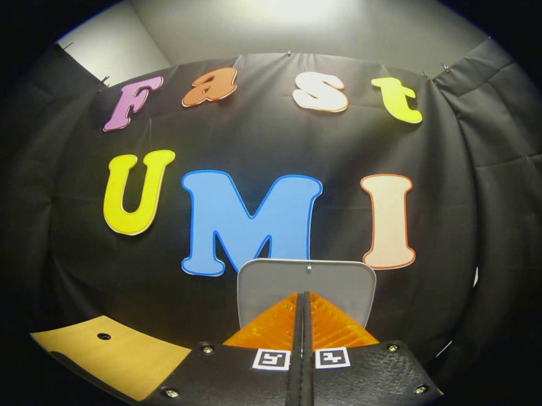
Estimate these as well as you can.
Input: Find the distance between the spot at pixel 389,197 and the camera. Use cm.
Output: 47.5 centimeters
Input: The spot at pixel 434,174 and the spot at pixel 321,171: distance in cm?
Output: 37.3 centimeters
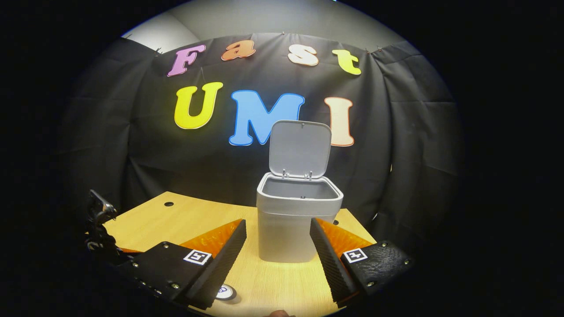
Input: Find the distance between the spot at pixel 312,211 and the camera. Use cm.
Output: 26.8 centimeters
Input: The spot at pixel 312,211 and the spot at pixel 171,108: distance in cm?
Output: 87.7 centimeters
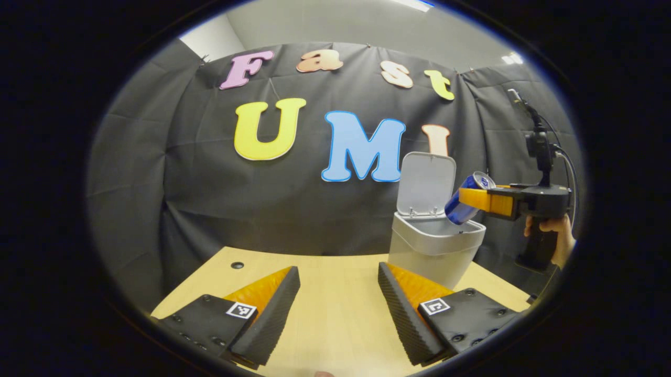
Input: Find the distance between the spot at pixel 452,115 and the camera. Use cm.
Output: 80.7 centimeters
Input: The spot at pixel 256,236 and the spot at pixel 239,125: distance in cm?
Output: 60.0 centimeters
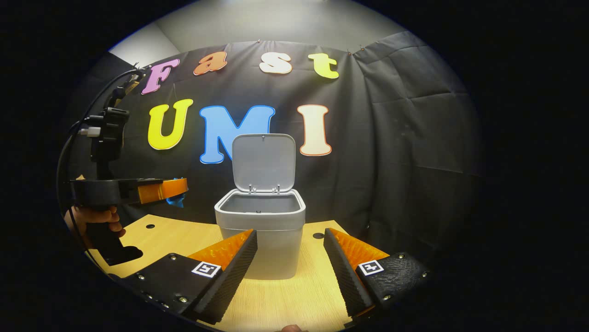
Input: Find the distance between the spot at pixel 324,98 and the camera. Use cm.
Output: 68.7 centimeters
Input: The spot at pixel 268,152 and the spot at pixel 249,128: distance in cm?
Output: 27.6 centimeters
